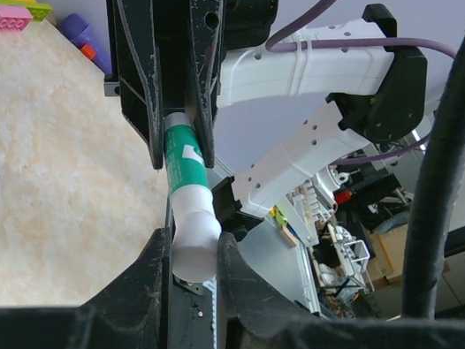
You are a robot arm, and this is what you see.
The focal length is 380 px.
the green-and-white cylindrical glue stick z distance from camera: 14cm
